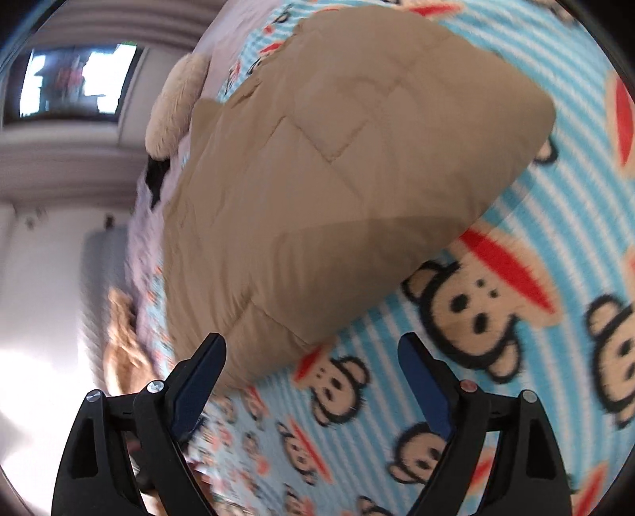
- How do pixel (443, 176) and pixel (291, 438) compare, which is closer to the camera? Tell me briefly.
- Of pixel (443, 176) and pixel (291, 438), nearest the camera position is pixel (443, 176).
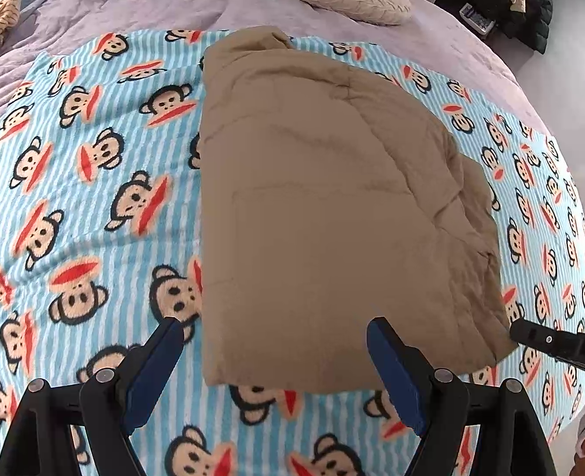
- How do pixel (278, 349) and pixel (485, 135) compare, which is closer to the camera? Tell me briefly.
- Of pixel (278, 349) and pixel (485, 135), nearest the camera position is pixel (278, 349).
